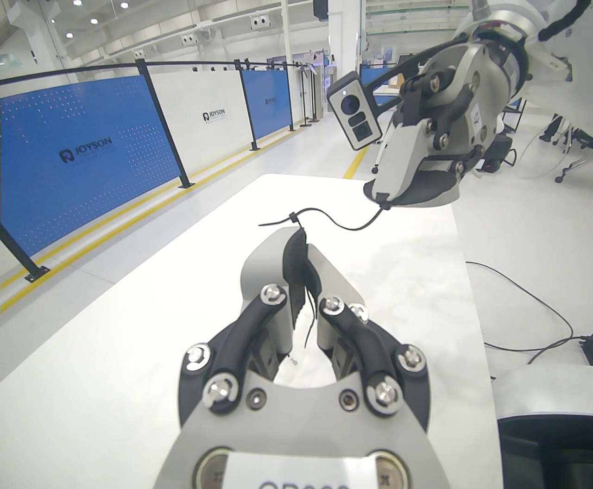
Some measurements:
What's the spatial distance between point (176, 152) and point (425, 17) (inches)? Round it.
204 in
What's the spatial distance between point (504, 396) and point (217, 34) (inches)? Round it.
253 in
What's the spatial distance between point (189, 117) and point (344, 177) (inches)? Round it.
68 in
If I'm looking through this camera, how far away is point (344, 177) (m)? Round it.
2.27 m
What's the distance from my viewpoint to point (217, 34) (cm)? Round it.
429 cm
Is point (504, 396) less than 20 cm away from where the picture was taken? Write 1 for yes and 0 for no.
0
